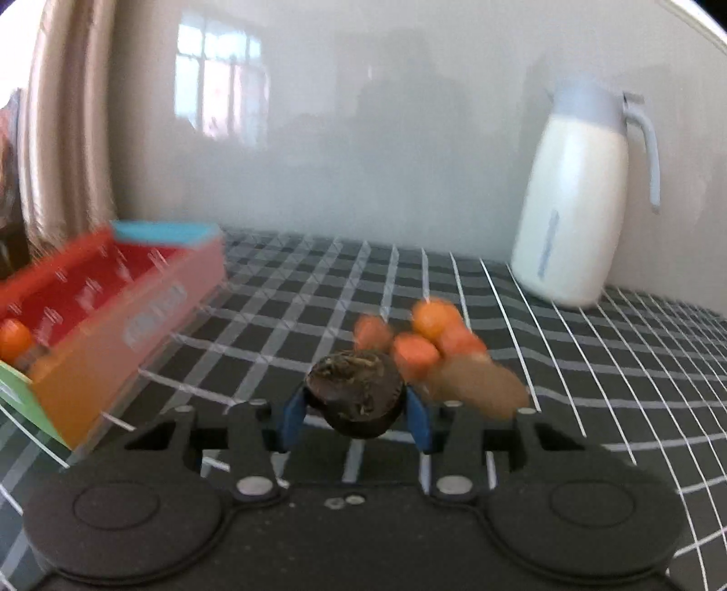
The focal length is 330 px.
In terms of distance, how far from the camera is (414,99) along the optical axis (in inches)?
14.63

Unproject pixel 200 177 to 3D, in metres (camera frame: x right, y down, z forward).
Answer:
(-0.251, -0.211, 0.473)

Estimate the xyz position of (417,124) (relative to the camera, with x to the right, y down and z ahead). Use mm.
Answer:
(78, -238, 387)

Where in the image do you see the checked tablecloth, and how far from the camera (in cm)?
[591, 364], 24.4 cm

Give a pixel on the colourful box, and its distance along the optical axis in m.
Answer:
(114,291), 0.290 m

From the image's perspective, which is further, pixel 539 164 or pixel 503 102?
pixel 503 102

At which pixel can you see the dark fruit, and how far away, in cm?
[356,394], 12.2 cm

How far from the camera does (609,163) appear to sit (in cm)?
25.1

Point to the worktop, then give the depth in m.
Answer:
(568, 364), 0.244 m

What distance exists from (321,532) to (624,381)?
29.9cm

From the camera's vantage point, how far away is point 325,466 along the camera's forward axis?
0.528ft

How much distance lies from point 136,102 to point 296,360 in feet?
1.87

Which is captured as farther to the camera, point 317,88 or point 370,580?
point 317,88

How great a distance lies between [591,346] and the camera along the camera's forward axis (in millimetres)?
270

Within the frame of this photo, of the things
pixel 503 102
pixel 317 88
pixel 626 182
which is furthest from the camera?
pixel 317 88

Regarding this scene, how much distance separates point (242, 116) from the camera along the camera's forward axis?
41.9 centimetres

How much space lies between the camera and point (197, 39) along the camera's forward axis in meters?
0.36

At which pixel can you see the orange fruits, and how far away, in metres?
(419, 341), 0.225 metres

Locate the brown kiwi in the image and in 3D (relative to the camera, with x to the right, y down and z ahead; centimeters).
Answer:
(482, 387), at (6.5, 4.0, 16.3)

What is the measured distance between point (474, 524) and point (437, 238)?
0.43 metres

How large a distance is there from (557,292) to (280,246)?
341 mm

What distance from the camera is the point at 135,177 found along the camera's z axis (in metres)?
0.49

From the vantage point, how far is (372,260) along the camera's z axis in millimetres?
402
